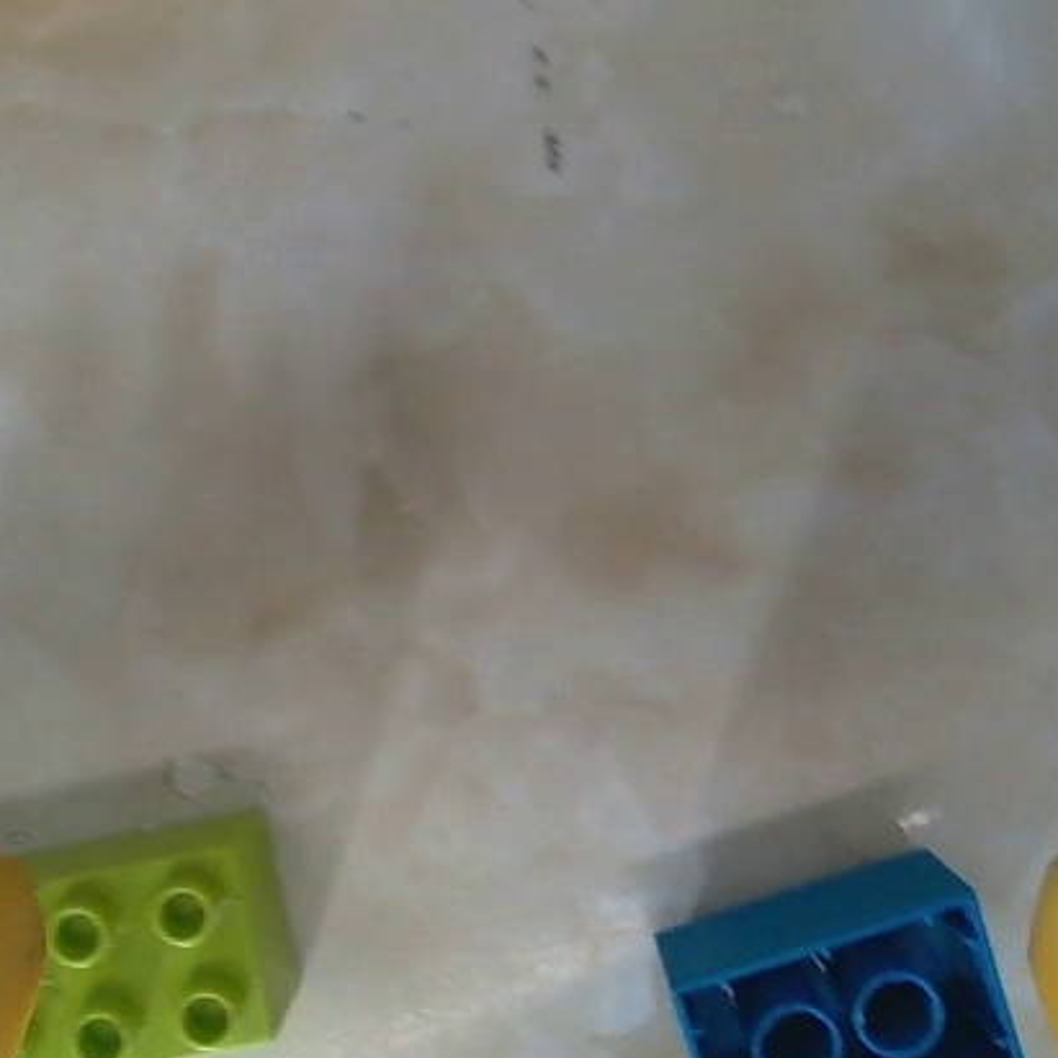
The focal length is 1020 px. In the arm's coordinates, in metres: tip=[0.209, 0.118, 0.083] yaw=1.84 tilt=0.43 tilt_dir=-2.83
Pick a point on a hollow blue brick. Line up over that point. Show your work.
Hollow blue brick: pixel (837, 1002)
Spot straight below the gripper: (545, 725)
Error right in the picture ~ 0.045 m
Error up in the picture ~ -0.040 m
Picture right, in the arm's axes = (cos(yaw), sin(yaw)) = (cos(1.84), sin(1.84)) = (-0.266, 0.964)
Picture up, in the arm's axes = (-sin(yaw), cos(yaw)) = (-0.964, -0.266)
Move = error right * picture right + error up * picture up = 0.045 * (-0.266, 0.964) + (-0.040) * (-0.964, -0.266) = (0.027, 0.054) m
Target = tip + move = (0.209, 0.118) + (0.027, 0.054) = (0.236, 0.172) m
Distance to move = sqrt(0.027**2 + 0.054**2) = 0.060 m
Lined up before moving (within 0.02 m)? 0.060 >= 0.02, so no
